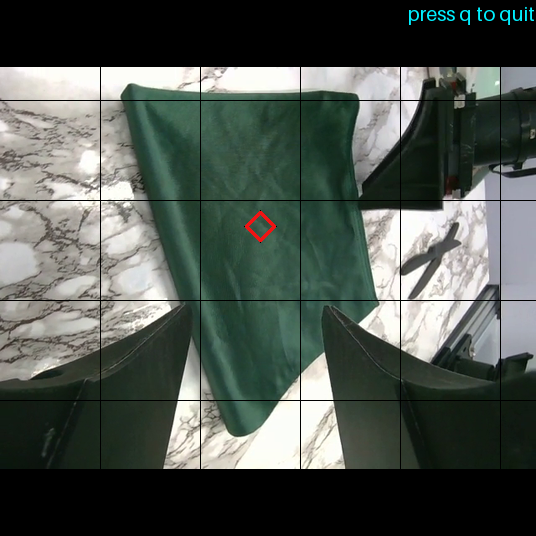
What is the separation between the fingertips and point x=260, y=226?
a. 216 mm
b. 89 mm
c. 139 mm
c
